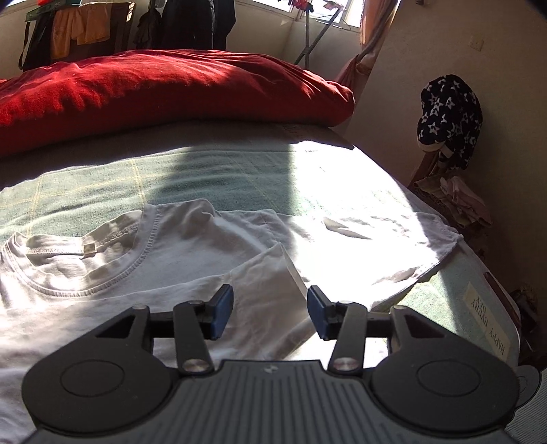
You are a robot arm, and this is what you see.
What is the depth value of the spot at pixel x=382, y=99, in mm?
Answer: Roughly 1407mm
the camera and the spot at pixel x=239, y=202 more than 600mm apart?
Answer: Nope
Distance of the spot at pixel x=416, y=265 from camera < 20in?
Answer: Yep
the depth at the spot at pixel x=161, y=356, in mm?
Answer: Roughly 162mm
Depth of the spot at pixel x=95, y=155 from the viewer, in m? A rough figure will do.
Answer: Roughly 0.33m
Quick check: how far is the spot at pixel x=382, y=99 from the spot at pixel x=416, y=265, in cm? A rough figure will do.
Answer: Roughly 150cm
